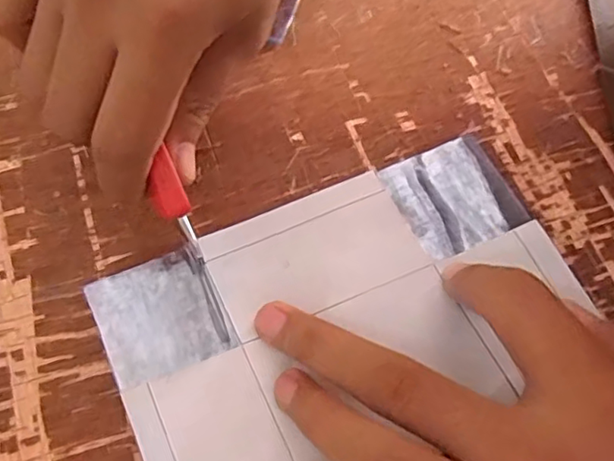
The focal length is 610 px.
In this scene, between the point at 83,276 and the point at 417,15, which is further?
the point at 417,15

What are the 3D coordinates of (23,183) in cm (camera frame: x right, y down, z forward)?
(-12.1, -2.0, 24.6)

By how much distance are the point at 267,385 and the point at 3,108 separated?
0.570ft

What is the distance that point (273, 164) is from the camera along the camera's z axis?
0.26m

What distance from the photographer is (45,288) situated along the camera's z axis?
227 mm

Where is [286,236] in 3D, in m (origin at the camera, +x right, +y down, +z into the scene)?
(-0.009, 0.003, 0.241)

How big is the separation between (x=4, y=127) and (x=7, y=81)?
0.087 feet

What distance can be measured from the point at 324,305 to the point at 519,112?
13.2 cm

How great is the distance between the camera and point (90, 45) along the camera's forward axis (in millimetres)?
189

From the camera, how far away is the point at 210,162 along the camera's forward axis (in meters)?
0.26

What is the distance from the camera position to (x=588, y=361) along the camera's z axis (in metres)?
0.18

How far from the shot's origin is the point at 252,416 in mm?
207

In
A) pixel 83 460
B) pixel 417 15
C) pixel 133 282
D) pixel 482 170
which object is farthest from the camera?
pixel 417 15

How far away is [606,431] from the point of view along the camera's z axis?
166 millimetres

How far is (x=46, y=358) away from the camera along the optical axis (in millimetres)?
215

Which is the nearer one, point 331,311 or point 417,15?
point 331,311

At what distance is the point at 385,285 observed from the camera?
0.24 metres

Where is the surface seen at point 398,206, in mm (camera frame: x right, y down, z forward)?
(36, -9, 252)

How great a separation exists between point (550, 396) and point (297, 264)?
99mm

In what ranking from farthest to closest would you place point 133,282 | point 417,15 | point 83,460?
point 417,15, point 133,282, point 83,460

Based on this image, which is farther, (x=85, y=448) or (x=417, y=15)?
(x=417, y=15)

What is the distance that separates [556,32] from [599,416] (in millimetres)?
206

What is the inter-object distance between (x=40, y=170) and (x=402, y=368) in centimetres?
16.8
